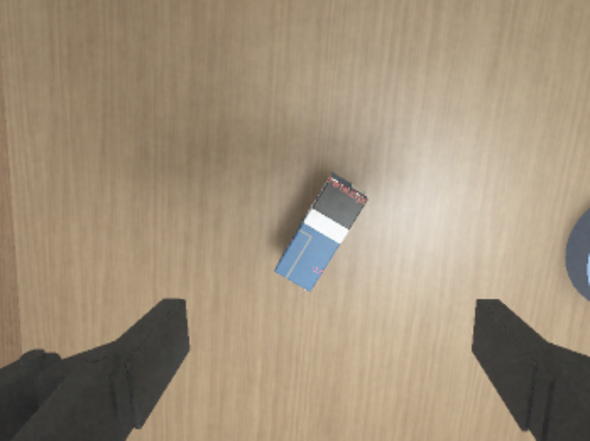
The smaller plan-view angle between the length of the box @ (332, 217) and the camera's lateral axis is 60 deg.
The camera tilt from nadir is 14 deg.
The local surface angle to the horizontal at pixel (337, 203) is 0 deg.
